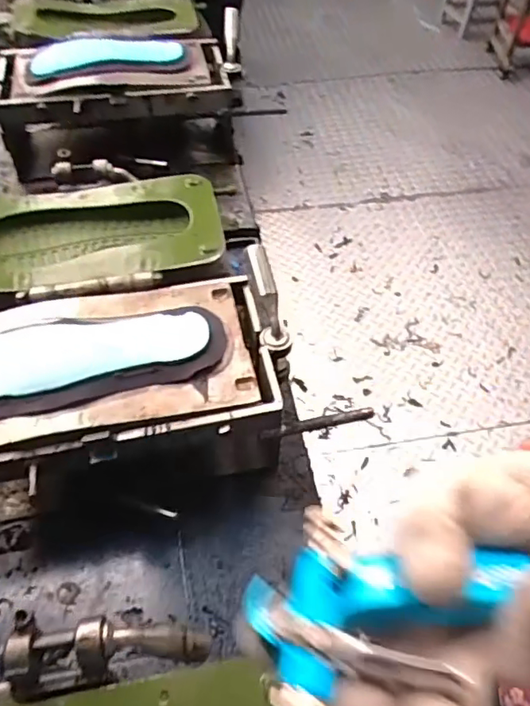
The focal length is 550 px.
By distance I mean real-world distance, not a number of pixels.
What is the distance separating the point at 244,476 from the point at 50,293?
0.312m

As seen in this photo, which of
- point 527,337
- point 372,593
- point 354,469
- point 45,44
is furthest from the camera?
point 527,337

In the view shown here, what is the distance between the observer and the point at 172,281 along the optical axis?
0.651m

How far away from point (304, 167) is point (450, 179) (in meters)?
0.673

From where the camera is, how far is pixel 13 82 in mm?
1015

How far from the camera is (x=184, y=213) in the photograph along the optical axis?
2.534ft

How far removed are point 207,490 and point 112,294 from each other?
0.841 ft

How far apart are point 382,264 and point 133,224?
1.431m

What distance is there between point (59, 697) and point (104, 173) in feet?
2.103

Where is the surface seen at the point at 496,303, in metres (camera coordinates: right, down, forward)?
(0.795, -0.169, 1.884)

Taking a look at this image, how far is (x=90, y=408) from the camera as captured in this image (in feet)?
1.716

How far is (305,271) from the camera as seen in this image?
201.5 cm

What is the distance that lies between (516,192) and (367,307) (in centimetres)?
113.2

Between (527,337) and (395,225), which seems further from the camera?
(395,225)

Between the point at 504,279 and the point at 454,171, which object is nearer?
the point at 504,279

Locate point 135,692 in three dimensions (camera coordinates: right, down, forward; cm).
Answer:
(-9.1, 23.9, 38.2)

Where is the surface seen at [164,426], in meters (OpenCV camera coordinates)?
(-0.098, 0.072, 0.532)

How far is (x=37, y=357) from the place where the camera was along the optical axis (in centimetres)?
54.5

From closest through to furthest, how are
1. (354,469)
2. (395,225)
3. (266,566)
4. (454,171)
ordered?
(266,566)
(354,469)
(395,225)
(454,171)

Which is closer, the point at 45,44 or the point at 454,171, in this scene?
the point at 45,44

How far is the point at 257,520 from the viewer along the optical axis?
25.01 inches

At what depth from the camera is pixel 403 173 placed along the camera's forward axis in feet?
8.333

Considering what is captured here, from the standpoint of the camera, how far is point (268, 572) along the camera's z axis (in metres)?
0.602
